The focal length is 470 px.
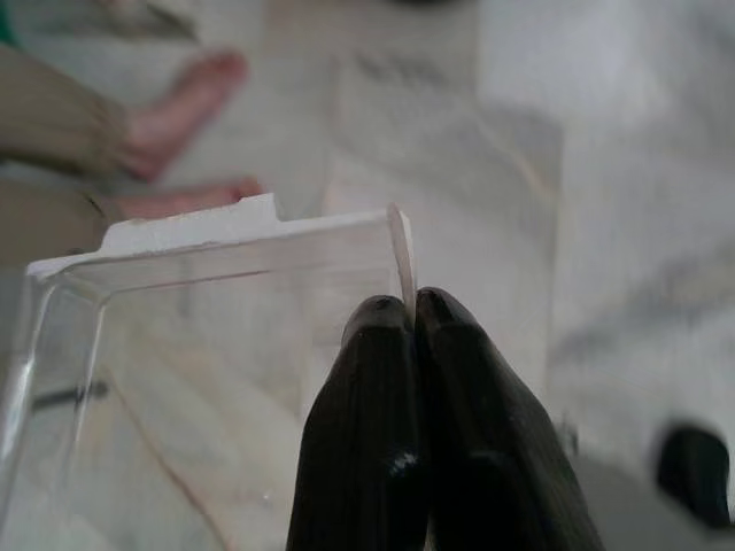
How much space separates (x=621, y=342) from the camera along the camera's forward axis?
0.586 metres

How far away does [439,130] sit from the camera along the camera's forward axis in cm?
65.7

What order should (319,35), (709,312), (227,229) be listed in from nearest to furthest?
(227,229)
(709,312)
(319,35)

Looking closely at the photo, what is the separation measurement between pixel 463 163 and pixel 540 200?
0.115m

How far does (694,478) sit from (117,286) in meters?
0.661

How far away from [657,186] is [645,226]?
0.057m

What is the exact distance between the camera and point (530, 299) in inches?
23.91

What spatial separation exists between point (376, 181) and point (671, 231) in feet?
1.287

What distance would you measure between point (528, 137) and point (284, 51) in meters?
0.416

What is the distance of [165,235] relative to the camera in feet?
0.433

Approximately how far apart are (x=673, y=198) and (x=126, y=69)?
897 millimetres

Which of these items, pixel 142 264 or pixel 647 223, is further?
pixel 647 223

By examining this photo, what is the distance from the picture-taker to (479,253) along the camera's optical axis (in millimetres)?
623

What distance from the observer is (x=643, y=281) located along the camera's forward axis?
0.593 m

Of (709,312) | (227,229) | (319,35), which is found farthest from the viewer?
(319,35)

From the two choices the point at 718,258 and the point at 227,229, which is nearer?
the point at 227,229

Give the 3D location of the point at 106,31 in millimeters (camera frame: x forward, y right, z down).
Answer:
(836, -479, -437)

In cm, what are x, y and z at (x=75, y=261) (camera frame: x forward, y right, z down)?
(13.9, -8.9, -0.4)

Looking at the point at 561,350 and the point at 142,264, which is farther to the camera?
the point at 561,350

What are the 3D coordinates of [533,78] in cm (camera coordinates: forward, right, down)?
(65.0, 22.6, -27.3)

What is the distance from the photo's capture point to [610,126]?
0.627 metres

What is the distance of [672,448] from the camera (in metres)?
0.562

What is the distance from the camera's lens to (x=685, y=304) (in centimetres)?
58.3
